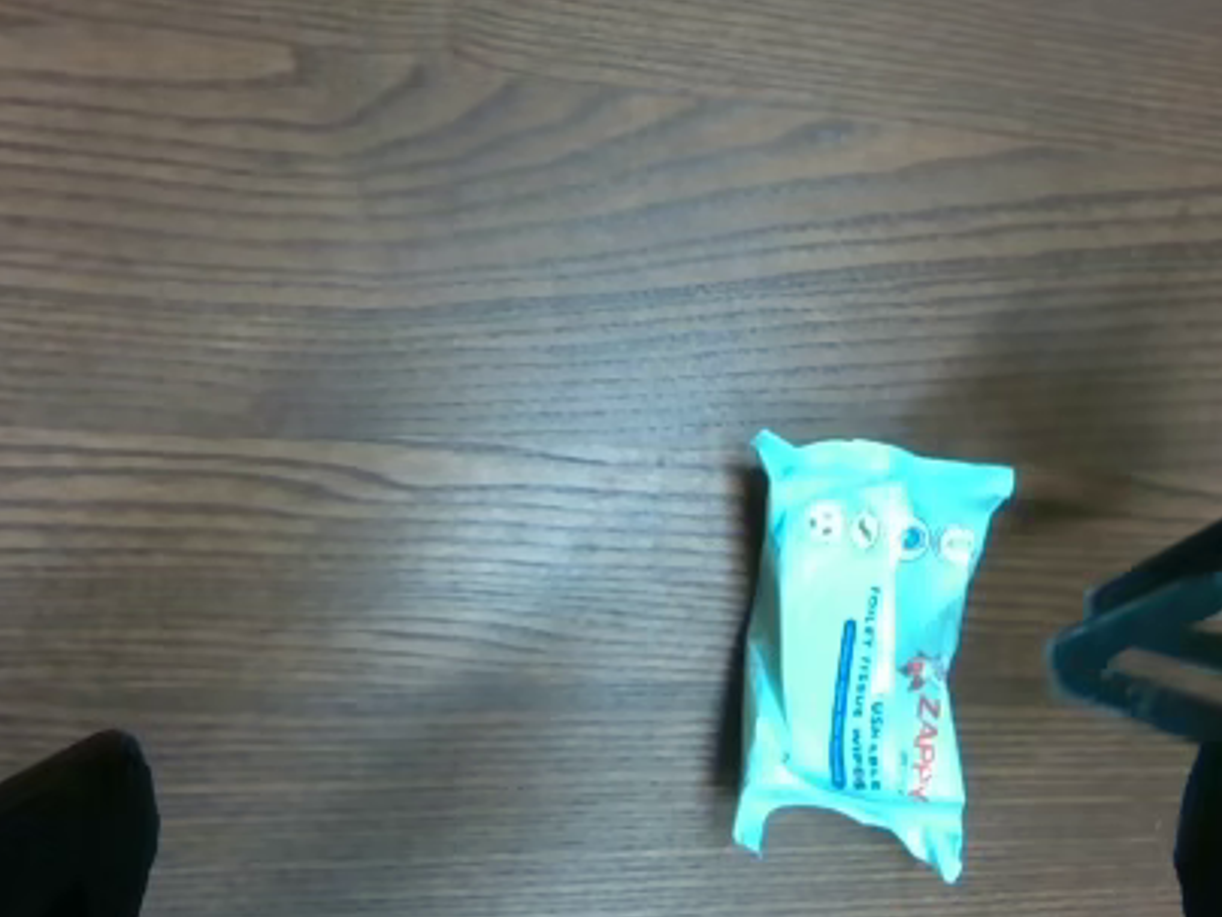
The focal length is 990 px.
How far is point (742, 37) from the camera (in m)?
0.336
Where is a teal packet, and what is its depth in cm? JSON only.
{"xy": [878, 512], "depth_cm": 29.1}
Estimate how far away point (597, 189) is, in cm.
31.7
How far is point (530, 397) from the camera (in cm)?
30.4
